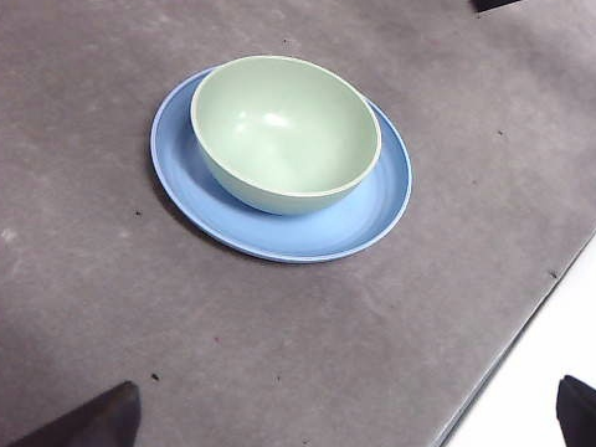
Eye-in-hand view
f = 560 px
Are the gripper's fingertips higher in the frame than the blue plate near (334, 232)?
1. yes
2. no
2. no
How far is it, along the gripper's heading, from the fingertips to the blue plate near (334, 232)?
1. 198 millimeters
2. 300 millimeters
2. 300 millimeters
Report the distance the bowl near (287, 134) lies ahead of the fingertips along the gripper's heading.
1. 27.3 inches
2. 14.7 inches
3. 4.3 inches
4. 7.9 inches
2. 14.7 inches
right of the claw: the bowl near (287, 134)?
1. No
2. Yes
1. No
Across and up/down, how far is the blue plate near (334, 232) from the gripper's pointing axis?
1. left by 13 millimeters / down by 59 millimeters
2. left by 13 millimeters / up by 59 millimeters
1. left by 13 millimeters / down by 59 millimeters
